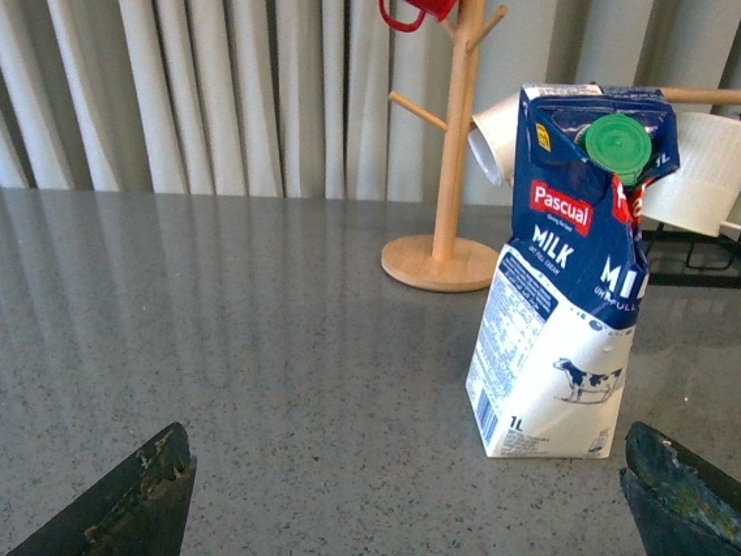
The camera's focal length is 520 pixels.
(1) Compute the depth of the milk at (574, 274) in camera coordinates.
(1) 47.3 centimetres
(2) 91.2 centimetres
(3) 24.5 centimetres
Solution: (3) 24.5 centimetres
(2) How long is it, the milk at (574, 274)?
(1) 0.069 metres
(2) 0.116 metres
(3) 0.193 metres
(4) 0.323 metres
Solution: (3) 0.193 metres
